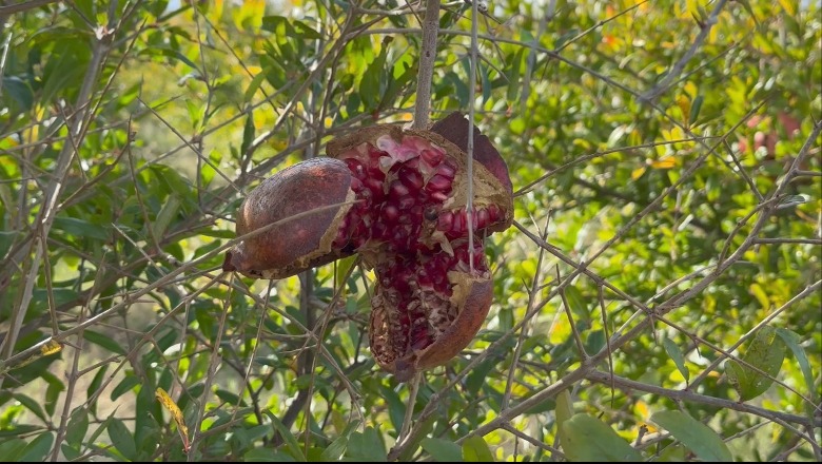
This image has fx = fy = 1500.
Edge to edge, the rotting fruit at pixel (x=390, y=231) spans 10.4 cm.
The dried fruit husk at pixel (x=292, y=220) is approximately 4.2 cm in width.
The green leaf at pixel (x=759, y=359) is approximately 1.7 cm in width.
From where the picture was taken, the rotting fruit at pixel (x=390, y=231) is about 63.0 cm away.
The physical length of the dried fruit husk at pixel (x=292, y=220) comes to roughly 5.9 cm.
